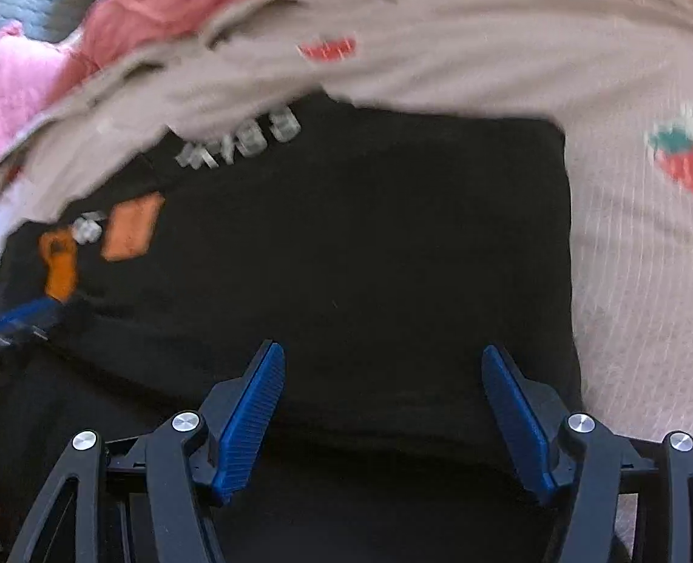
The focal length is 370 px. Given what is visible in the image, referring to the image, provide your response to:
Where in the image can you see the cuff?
(59, 269)

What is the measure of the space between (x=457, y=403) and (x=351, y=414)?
35 mm

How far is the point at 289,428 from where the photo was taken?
123mm

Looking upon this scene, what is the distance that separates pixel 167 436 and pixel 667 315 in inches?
6.60

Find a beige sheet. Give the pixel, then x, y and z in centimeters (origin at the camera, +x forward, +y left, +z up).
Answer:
(690, 281), at (10.5, -14.1, -0.3)

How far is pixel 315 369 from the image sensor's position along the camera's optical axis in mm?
133

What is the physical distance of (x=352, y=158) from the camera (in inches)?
7.26

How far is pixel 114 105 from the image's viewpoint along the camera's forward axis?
387 mm

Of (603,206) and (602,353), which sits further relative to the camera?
(603,206)

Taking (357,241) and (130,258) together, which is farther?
(130,258)

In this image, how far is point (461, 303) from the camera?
5.08 inches

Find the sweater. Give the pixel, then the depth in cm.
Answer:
(361,251), 15.4 cm

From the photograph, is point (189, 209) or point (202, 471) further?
point (189, 209)

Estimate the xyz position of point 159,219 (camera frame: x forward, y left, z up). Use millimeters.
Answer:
(208, 117, 36)

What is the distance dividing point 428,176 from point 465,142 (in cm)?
2.8

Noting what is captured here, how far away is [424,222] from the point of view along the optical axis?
15.2 cm

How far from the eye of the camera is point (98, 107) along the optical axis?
404 millimetres

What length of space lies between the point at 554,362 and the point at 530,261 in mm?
41

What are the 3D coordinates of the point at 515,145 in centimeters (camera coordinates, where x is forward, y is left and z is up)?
(15.5, -8.0, 6.4)

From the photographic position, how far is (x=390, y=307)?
13.8 cm
